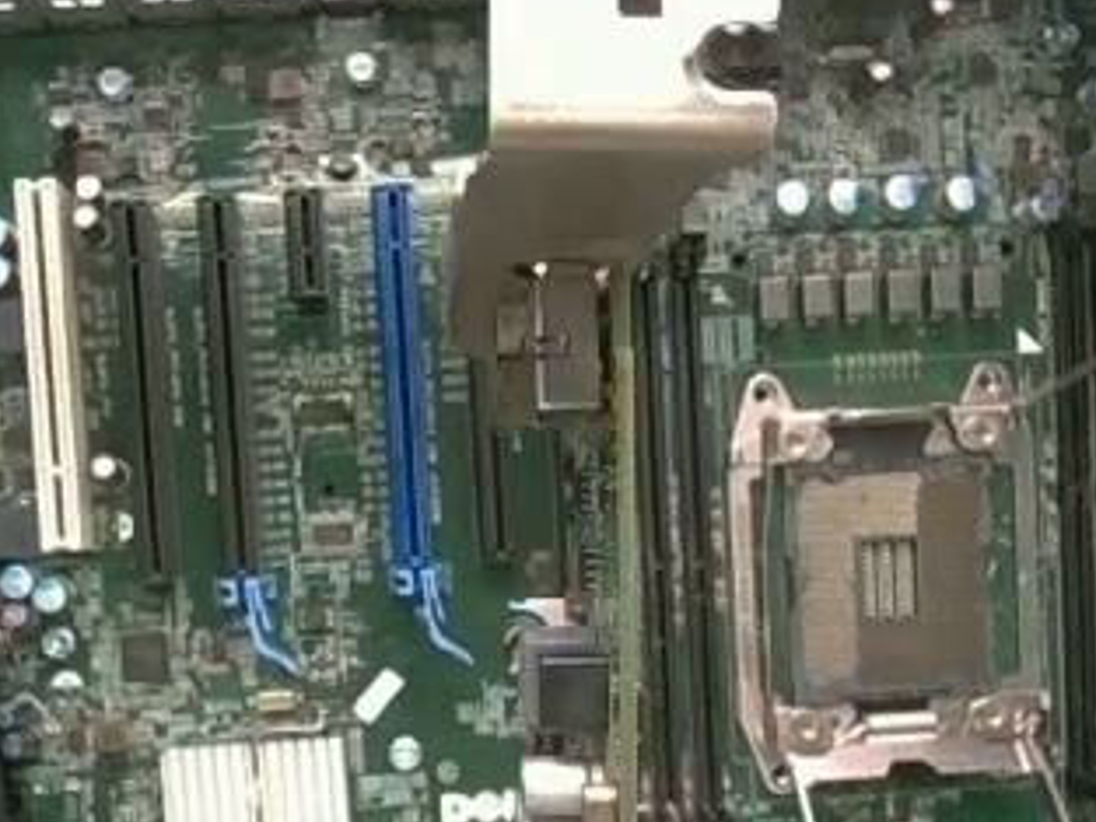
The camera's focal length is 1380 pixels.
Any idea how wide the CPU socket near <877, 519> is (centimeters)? Somewhere near 7.6 cm.
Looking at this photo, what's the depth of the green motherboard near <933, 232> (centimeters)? Close to 33.5 cm.
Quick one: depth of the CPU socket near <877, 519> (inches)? It's roughly 13.3 in from the lens.
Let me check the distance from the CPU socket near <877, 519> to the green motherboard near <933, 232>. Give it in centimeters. Around 7.1 cm.
